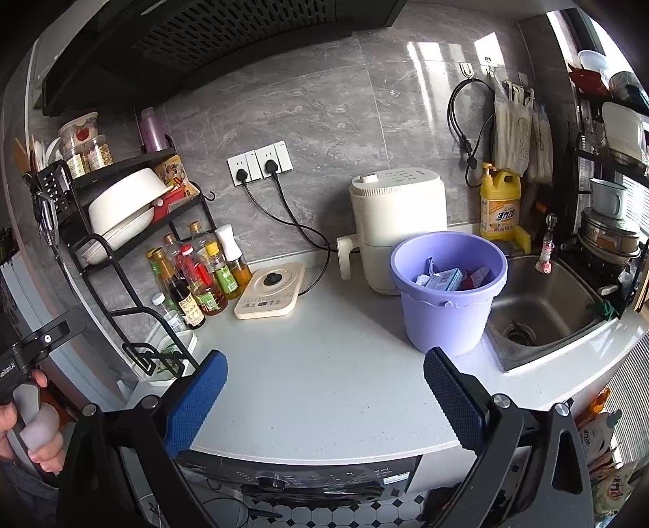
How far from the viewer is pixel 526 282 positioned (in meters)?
0.581

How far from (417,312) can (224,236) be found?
0.556m

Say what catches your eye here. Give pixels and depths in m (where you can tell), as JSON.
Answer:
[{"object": "purple bucket", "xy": [448, 303], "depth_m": 0.290}, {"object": "white counter", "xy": [325, 390], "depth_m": 0.402}, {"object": "black dish rack", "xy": [121, 277], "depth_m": 0.343}, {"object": "steel sink", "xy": [544, 309]}, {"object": "cream air fryer", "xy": [396, 227], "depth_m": 0.468}, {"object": "blue-and-white carton", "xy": [442, 280], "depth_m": 0.398}]

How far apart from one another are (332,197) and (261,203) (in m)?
0.209

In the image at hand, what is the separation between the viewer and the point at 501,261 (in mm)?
313

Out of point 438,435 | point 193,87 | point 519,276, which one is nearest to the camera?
point 438,435

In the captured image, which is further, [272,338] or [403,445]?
[272,338]

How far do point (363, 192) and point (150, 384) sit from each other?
675 millimetres

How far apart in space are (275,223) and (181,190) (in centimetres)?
29.8

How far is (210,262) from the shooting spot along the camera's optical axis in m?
0.674

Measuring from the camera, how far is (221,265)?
686 millimetres

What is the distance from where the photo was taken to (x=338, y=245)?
0.582m

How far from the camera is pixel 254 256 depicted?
78.6 cm

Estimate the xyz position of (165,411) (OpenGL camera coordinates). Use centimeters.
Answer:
(-5.3, -4.4, -6.2)

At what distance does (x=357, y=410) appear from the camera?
355 mm

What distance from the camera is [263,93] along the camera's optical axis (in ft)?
1.685

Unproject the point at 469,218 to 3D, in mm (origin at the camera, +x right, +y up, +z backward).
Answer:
(458, 190, -678)

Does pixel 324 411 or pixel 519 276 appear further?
pixel 519 276
